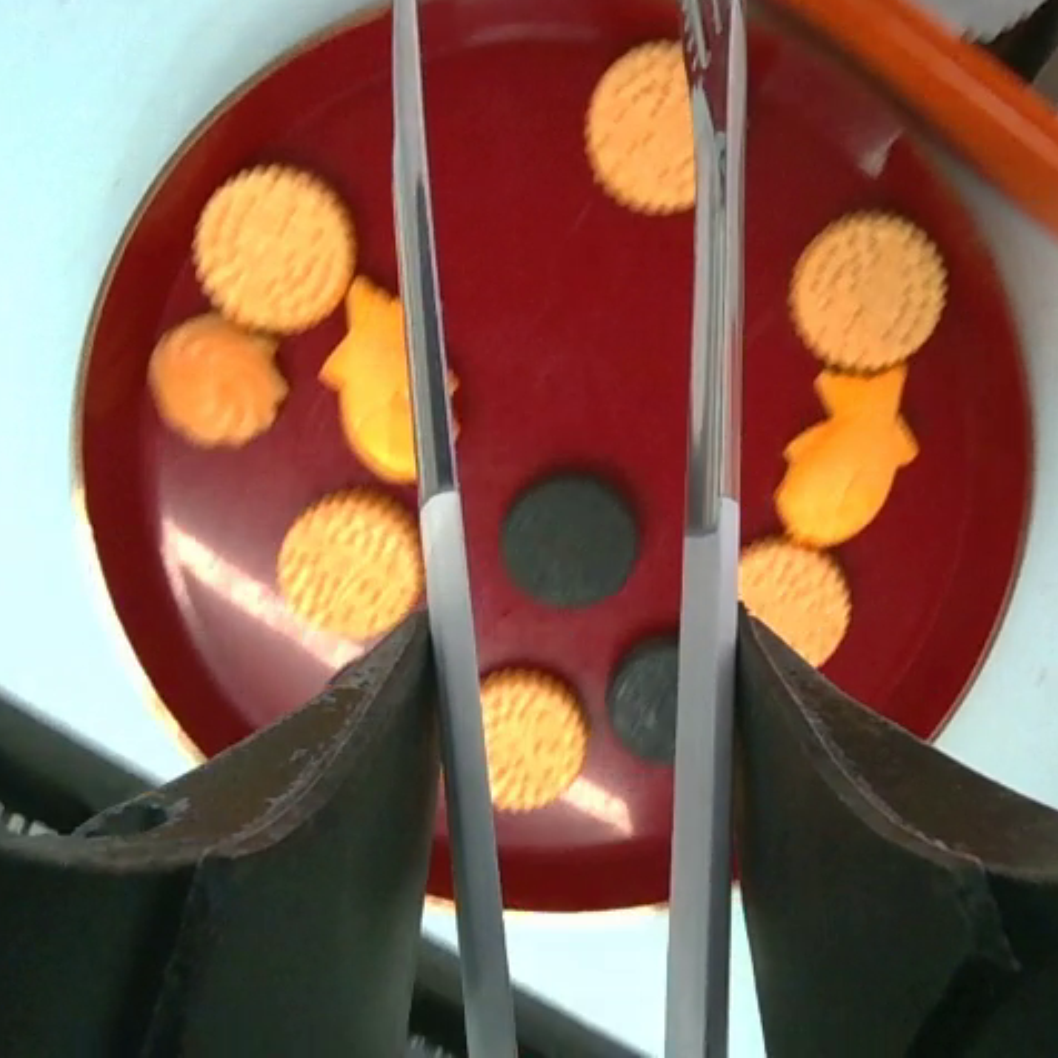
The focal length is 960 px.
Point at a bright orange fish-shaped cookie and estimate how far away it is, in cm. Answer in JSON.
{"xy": [852, 447], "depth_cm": 30.8}
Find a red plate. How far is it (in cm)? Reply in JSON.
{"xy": [563, 267], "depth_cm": 30.7}
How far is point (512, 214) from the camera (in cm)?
30.3
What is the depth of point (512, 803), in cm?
33.4
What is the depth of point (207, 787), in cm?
8.2
